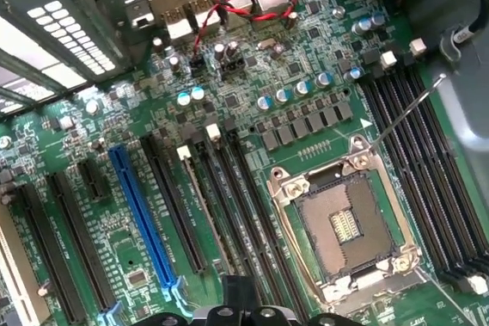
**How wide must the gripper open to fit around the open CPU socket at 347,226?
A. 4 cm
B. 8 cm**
B

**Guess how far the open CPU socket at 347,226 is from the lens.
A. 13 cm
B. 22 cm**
B

